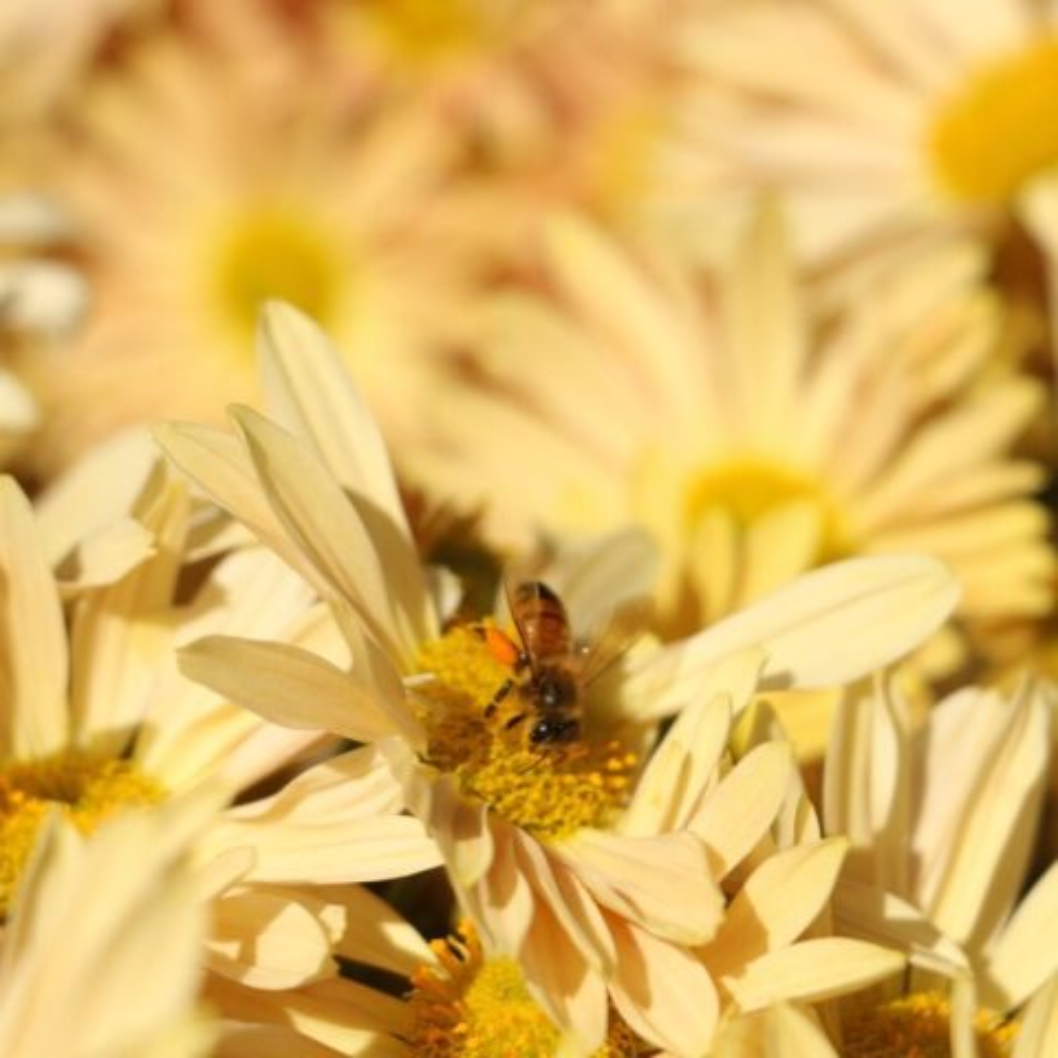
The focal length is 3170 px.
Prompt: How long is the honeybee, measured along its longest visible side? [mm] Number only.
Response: 12

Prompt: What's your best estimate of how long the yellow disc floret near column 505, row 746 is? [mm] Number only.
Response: 18

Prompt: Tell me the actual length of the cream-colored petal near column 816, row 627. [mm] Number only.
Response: 25

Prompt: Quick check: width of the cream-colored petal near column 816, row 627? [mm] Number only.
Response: 8

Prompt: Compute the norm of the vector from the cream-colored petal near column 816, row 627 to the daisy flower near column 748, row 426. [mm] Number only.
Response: 101

